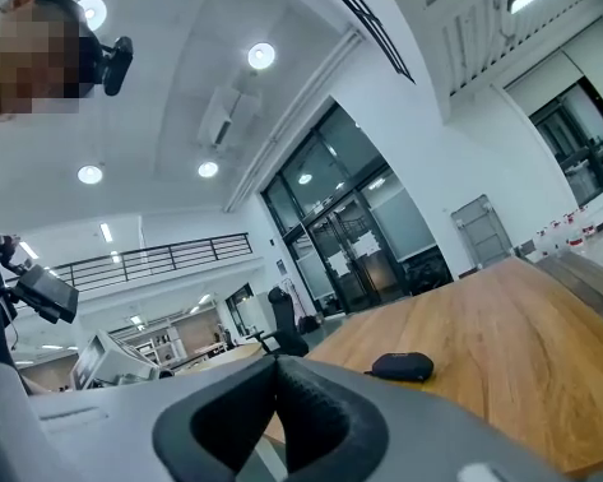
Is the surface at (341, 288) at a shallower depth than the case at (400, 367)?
no
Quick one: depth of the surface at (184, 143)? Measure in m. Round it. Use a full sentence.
In this image, the depth of the surface at (184, 143) is roughly 3.67 m.
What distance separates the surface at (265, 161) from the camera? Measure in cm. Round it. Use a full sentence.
In camera coordinates, the surface at (265, 161) has a depth of 470 cm.
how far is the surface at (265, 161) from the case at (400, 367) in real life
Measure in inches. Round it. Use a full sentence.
The direct distance between the case at (400, 367) and the surface at (265, 161) works out to 198 in.
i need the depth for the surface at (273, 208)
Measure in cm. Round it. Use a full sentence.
The surface at (273, 208) lies at roughly 545 cm from the camera.
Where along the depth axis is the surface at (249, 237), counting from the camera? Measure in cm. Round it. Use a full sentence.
The camera is separated from the surface at (249, 237) by 563 cm.
